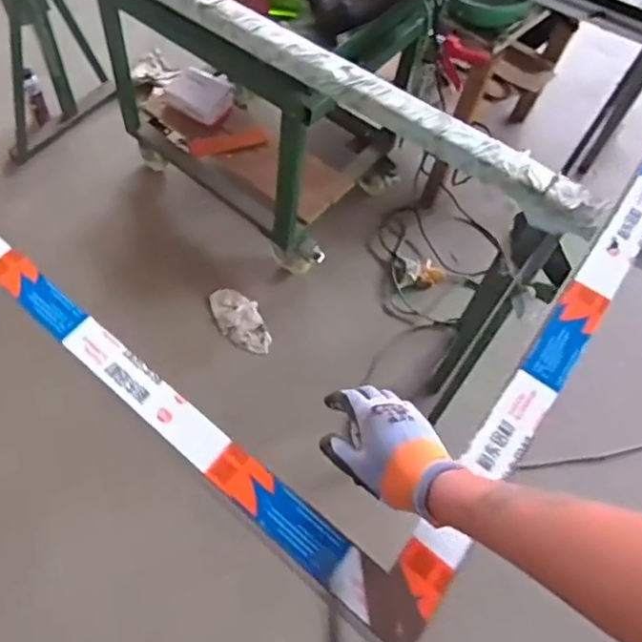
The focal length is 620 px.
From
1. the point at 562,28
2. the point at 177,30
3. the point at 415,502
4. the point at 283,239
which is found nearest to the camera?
the point at 415,502

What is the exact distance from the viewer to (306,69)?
1.090m

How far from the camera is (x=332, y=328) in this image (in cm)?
179.0

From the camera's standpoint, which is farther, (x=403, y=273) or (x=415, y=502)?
(x=403, y=273)

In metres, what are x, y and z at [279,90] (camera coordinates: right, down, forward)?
(-0.081, -0.467, 1.197)

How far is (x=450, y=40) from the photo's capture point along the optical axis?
58.98 inches

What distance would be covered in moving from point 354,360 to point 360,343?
0.189 ft

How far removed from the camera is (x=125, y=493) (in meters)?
1.173

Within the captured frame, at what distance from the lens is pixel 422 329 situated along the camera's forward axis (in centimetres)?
177.8

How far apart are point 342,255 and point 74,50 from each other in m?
1.130

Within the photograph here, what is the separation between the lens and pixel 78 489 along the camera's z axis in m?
1.136

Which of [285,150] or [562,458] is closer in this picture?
[285,150]

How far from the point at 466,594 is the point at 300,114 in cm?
88.9

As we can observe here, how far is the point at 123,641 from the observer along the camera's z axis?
112.2 centimetres

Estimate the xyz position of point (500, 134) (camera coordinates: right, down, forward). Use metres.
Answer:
(0.678, -0.720, 2.396)

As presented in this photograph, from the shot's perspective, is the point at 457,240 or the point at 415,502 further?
the point at 457,240

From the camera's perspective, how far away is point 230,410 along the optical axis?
1684mm

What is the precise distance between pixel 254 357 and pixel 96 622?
0.764 m

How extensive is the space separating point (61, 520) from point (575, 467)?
1.378m

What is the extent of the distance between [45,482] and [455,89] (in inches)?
51.69

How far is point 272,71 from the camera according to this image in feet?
3.828

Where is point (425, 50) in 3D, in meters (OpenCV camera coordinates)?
(0.264, -0.683, 1.516)

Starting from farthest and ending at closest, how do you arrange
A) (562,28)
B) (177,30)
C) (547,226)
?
(562,28), (177,30), (547,226)
